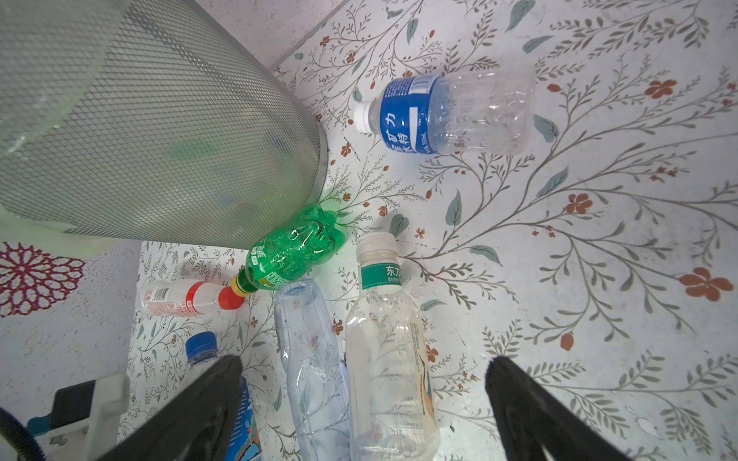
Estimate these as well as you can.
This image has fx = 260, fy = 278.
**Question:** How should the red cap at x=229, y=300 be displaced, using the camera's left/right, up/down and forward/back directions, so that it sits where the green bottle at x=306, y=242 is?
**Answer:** right 0.129 m, up 0.081 m, back 0.088 m

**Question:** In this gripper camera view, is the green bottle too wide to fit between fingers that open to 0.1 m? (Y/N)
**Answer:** N

